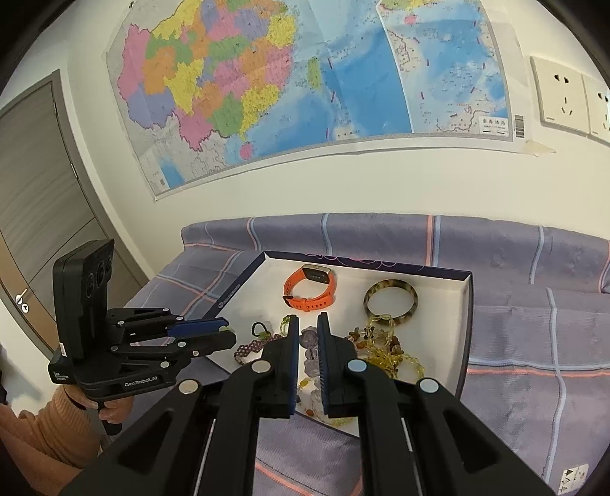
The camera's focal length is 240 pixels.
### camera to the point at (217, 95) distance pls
Around 31.3 cm.

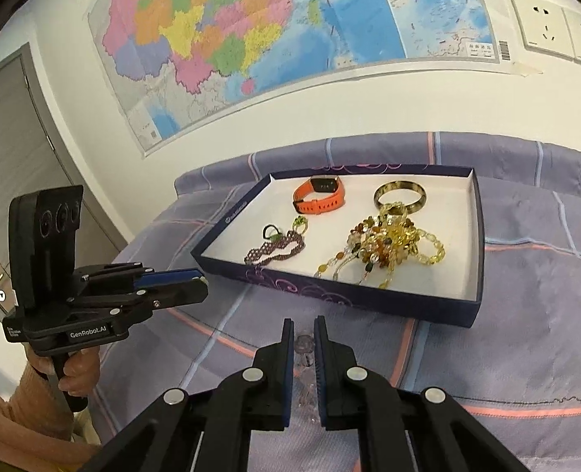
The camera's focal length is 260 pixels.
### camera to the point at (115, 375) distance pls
Around 21.6 cm.

